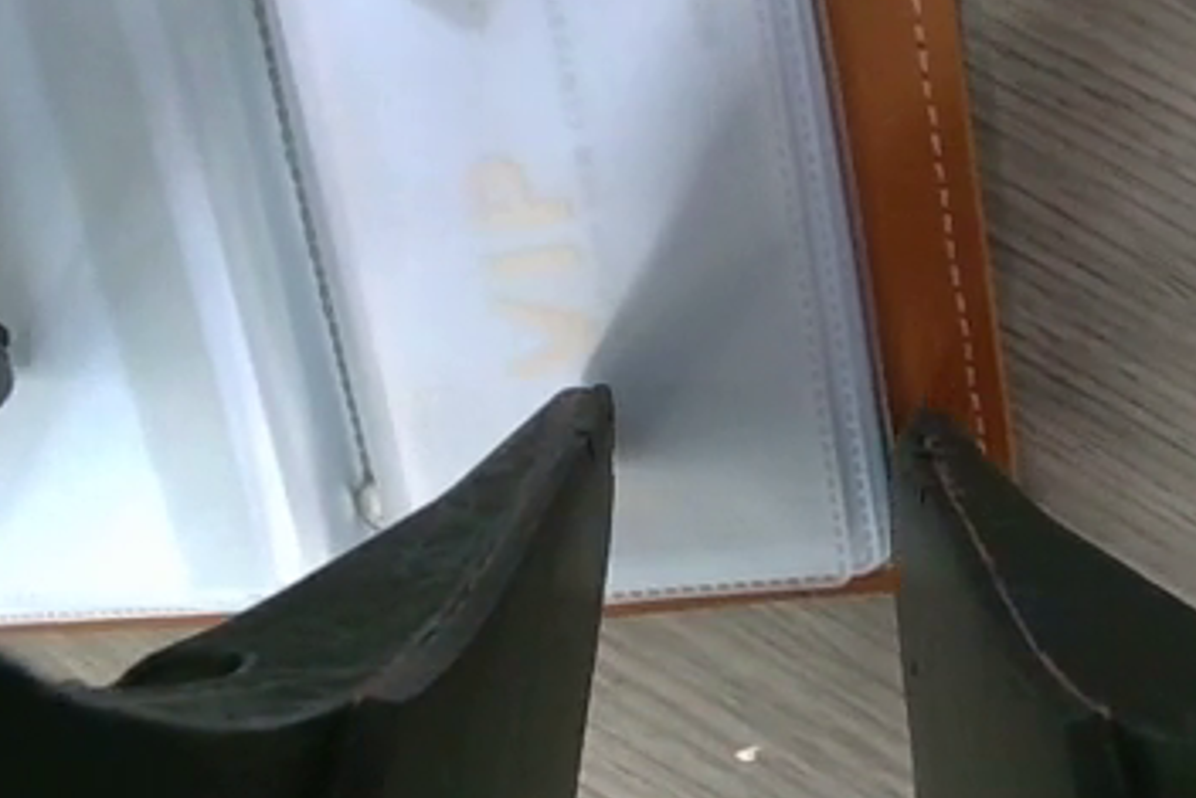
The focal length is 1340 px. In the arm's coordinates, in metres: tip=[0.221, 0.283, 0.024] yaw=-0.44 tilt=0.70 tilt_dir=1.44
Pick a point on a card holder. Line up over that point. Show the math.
Card holder: pixel (338, 415)
Spot straight below the gripper: (746, 428)
Error right in the image ~ -0.051 m
Error up in the image ~ -0.002 m
Image right, in the arm's axes = (cos(yaw), sin(yaw)) = (cos(-0.44), sin(-0.44)) = (0.905, -0.426)
Image up, in the arm's axes = (-sin(yaw), cos(yaw)) = (0.426, 0.905)
Move = error right * image right + error up * image up = -0.051 * (0.905, -0.426) + (-0.002) * (0.426, 0.905) = (-0.047, 0.020) m
Goal = tip + move = (0.221, 0.283) + (-0.047, 0.020) = (0.174, 0.303) m
Length of the move = sqrt((-0.047)**2 + 0.020**2) = 0.051 m
Lined up already (within 0.02 m)? 0.051 >= 0.02, so no
